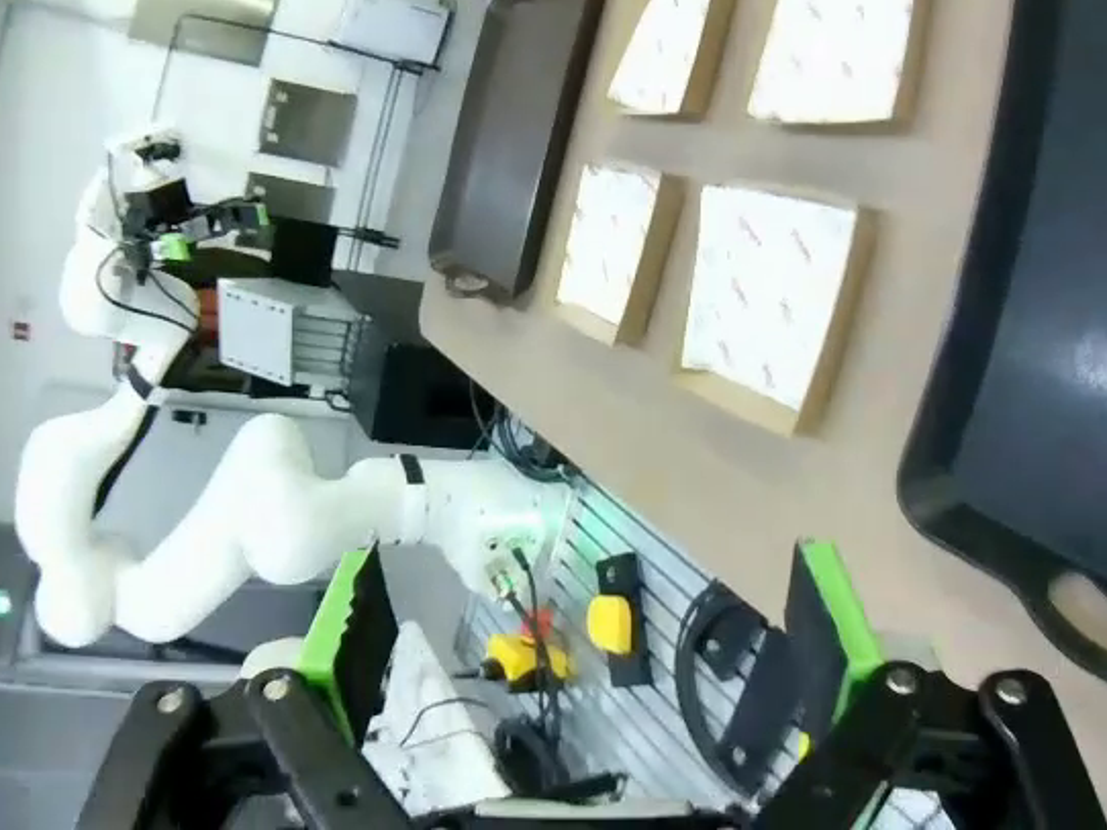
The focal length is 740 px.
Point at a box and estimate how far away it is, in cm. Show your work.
Pixel: (626, 205)
Opposite edges: (590, 334), (638, 167)
Size in the image = √((638 − 590)² + (334 − 167)²) = 174 px
Physical size ≈ 14.7 cm
Depth = focal length × physical size ÷ size in the image = 740 × 14.7 ÷ 174 = 62.5 cm
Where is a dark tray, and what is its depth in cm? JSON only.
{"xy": [540, 27], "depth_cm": 83.0}
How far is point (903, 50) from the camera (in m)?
0.389
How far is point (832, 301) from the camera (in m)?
0.430
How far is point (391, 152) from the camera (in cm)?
407.3
